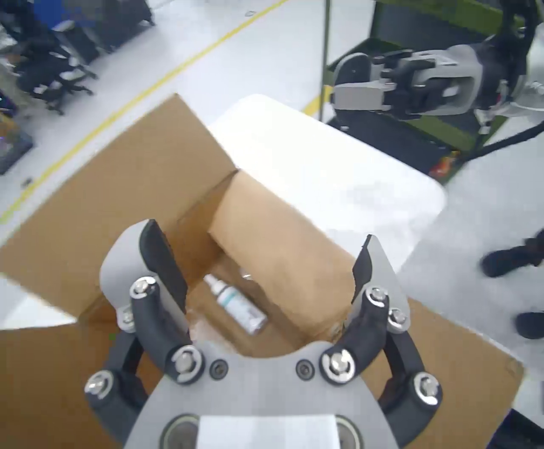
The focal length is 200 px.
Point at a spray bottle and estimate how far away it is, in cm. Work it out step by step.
Position in the image: (238, 304)
Edges: (225, 310), (241, 292)
Apparent size = √((241 − 225)² + (310 − 292)²) = 24 px
Actual size ≈ 4.1 cm
Distance from the camera = focal length × actual size ÷ apparent size = 200 × 4.1 ÷ 24 = 34.2 cm
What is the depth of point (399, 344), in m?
0.077
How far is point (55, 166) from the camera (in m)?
1.675
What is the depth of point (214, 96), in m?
1.676
